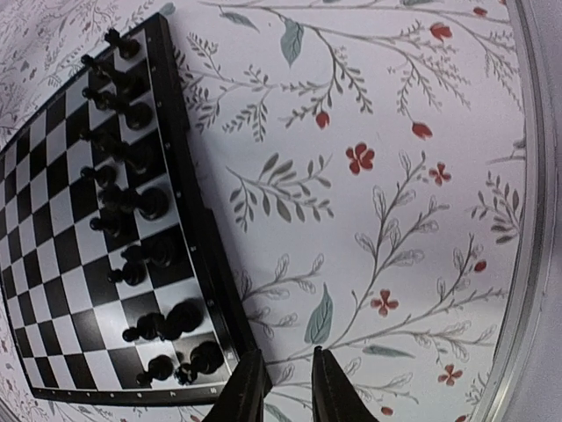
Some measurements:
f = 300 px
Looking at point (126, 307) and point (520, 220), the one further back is point (126, 307).
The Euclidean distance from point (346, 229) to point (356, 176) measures 2.9cm.
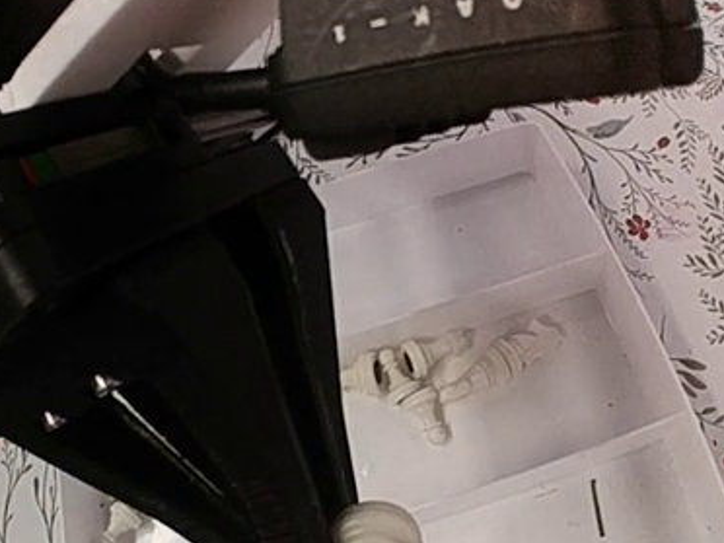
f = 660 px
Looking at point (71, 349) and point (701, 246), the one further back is point (701, 246).
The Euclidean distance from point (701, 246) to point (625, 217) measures 4.3cm.
